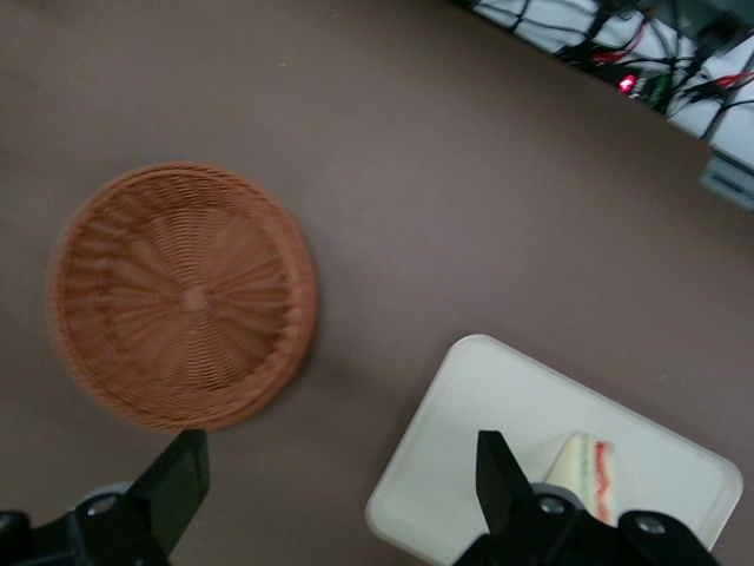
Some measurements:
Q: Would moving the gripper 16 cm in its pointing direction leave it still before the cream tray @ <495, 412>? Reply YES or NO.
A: YES
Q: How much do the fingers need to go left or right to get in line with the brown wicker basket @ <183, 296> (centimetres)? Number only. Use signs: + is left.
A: 22
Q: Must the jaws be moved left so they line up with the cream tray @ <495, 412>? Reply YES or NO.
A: NO
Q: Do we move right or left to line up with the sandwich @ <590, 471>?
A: right
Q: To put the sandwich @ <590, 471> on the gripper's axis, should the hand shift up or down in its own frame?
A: down
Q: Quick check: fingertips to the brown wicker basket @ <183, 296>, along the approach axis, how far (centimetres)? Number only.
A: 37
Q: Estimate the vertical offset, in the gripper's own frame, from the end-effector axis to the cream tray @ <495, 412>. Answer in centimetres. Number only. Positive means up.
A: -15
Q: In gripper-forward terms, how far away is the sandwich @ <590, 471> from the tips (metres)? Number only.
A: 0.27
